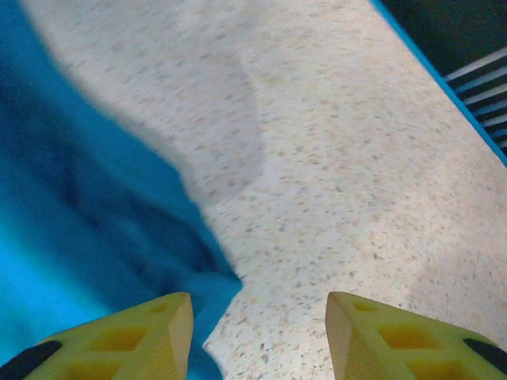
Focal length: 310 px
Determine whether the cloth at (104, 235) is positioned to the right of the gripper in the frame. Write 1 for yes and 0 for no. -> 0
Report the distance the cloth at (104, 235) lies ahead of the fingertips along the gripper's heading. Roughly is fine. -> The approach-axis offset between the TCP and the cloth at (104, 235) is 5 centimeters.
